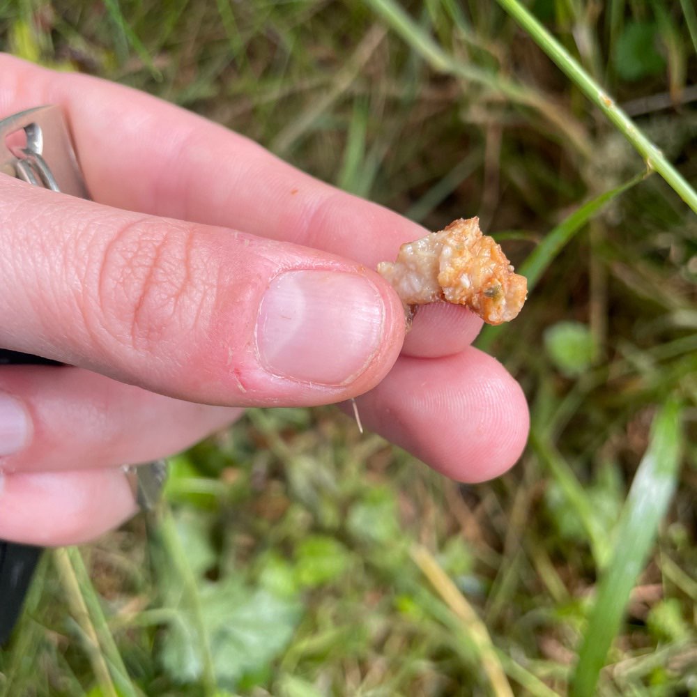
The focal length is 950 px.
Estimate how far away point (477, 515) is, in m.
0.173
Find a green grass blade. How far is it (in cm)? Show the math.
Location: (556, 246)
Opposite edges: (477, 345), (641, 172)
Apparent size = √((641 - 477)² + (345 - 172)²) = 238 px
Real size ≈ 3.2 cm
Depth = focal length · real size / apparent size = 950 · 3.2 / 238 = 12.8 cm
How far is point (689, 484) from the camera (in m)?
0.168
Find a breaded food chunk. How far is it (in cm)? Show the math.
Location: (458, 273)
Opposite edges: (380, 262), (527, 288)
Apparent size = √((527 - 380)² + (288 - 262)²) = 149 px
Real size ≈ 1.7 cm
Depth = focal length · real size / apparent size = 950 · 1.7 / 149 = 10.8 cm
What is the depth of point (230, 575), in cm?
15.8
